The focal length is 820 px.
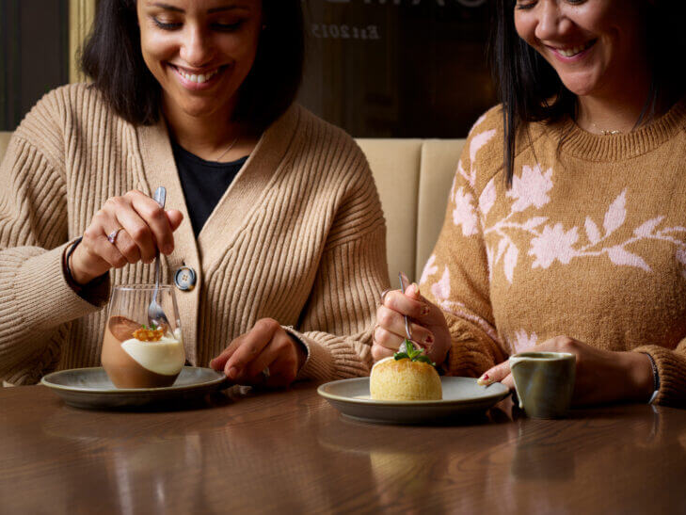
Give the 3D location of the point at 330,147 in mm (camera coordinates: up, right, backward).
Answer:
(228, -25, -1693)

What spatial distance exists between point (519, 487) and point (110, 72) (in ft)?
4.06

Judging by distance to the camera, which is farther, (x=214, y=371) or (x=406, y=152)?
(x=406, y=152)

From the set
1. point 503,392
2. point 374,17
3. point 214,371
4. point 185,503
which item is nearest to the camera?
point 185,503

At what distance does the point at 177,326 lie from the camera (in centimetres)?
109

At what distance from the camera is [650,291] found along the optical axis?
1.39 meters

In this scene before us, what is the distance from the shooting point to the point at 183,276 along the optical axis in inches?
58.6

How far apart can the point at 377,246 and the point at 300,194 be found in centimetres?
19

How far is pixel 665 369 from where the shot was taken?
3.74 feet

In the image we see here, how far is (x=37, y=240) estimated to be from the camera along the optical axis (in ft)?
5.04

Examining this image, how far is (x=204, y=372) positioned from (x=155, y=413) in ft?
0.60

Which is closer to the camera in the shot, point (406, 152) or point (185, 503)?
point (185, 503)

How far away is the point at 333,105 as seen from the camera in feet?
9.78

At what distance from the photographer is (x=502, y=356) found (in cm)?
157

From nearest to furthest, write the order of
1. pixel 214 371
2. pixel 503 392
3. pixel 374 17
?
pixel 503 392, pixel 214 371, pixel 374 17

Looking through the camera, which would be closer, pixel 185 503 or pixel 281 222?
pixel 185 503

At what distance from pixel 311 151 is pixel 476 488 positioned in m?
1.08

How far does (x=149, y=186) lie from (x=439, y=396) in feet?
2.63

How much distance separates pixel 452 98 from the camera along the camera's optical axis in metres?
3.07

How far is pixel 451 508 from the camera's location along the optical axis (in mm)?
645

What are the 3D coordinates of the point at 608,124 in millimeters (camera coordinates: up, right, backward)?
(245, 490, -1514)

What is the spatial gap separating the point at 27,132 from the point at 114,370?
0.72m

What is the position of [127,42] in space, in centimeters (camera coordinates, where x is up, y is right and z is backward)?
(42, -42, -161)
